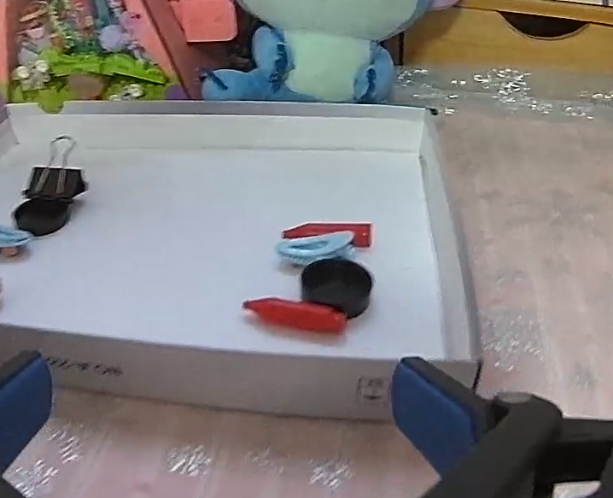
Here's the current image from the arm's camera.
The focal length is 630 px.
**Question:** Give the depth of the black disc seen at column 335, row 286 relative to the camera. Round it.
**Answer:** About 29 centimetres.

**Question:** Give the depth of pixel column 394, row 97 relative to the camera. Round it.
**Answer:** About 48 centimetres.

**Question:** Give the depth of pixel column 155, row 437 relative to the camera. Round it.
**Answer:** About 23 centimetres.

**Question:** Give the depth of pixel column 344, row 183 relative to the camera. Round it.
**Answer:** About 38 centimetres.

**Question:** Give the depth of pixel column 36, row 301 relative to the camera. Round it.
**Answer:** About 29 centimetres.

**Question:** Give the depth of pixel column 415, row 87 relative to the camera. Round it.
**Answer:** About 49 centimetres.

